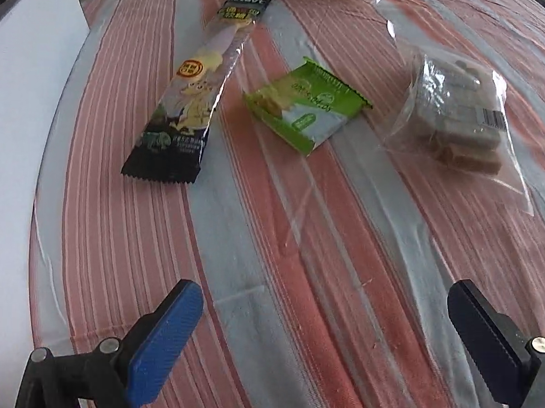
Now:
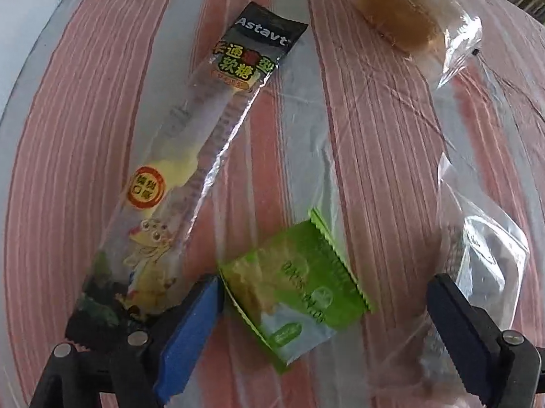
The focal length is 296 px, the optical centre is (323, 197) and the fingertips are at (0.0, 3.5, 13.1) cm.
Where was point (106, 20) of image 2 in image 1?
[133, 28]
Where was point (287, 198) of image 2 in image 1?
[287, 66]
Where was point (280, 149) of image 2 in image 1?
[276, 48]
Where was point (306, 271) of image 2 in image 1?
[309, 86]
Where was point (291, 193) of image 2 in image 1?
[290, 64]
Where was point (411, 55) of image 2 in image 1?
out of view
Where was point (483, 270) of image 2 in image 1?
[451, 69]
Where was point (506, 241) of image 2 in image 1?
[472, 63]
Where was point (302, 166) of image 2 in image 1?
[294, 52]
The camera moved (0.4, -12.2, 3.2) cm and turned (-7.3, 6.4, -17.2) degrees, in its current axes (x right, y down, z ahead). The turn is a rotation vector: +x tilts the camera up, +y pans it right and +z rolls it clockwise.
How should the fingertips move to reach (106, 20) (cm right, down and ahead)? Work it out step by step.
Same point in image 1: (133, 28)
Lens distortion: too large to triangulate
Depth by eye ≈ 14.0 cm
Right of the camera ≈ -15.6 cm
Down from the camera ≈ -12.8 cm
From the fingertips = (right, down, depth) − fingertips = (-15.6, -12.8, 14.0) − (0.0, 3.5, 13.1) = (-15.6, -16.3, 0.9) cm
Between the fingers? no
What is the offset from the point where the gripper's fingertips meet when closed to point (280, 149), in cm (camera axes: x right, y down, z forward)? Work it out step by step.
Same point in image 1: (276, 48)
Lens distortion: too large to triangulate
Depth by eye ≈ 15.1 cm
Right of the camera = (x − centre x) × depth ÷ focal length = (280 − 323) × 15.1 ÷ 296 = -2.2 cm
Down from the camera = (y − centre y) × depth ÷ focal length = (149 − 197) × 15.1 ÷ 296 = -2.4 cm
From the fingertips = (right, down, depth) − fingertips = (-2.2, -2.4, 15.1) − (0.0, 3.5, 13.1) = (-2.2, -5.9, 2.0) cm
Between the fingers? no
